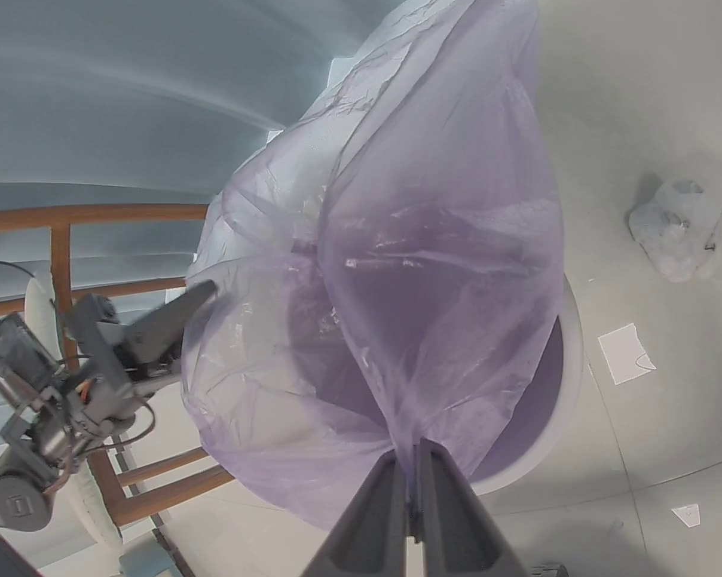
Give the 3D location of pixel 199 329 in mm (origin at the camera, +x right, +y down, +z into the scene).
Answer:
(-102, 25, 186)

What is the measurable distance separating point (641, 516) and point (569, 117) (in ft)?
1.83

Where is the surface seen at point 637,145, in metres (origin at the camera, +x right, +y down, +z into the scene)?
(0.303, -0.168, 0.243)

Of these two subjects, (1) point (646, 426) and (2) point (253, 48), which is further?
(2) point (253, 48)

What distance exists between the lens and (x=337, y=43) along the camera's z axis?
39.9 centimetres

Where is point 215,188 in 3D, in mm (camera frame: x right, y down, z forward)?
(-269, -180, 538)

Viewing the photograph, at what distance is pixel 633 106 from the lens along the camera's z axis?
23.6 centimetres

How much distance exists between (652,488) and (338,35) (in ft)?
2.53

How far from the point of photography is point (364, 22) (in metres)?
0.34

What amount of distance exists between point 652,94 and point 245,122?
63.3cm

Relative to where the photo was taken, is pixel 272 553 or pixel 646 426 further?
pixel 272 553

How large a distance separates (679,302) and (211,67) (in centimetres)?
62.6

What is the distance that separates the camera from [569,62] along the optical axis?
0.889 ft

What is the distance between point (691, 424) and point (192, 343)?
523mm

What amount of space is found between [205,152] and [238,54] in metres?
0.20

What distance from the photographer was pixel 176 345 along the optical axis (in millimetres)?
215

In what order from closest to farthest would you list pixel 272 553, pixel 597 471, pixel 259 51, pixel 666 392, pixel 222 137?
pixel 666 392
pixel 597 471
pixel 259 51
pixel 222 137
pixel 272 553

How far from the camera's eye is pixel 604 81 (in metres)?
0.25

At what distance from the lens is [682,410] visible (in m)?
0.23

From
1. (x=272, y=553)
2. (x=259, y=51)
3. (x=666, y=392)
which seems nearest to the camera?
(x=666, y=392)

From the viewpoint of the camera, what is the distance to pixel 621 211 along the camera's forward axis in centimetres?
26.8

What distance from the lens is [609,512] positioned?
0.29 metres

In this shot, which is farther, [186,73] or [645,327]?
[186,73]
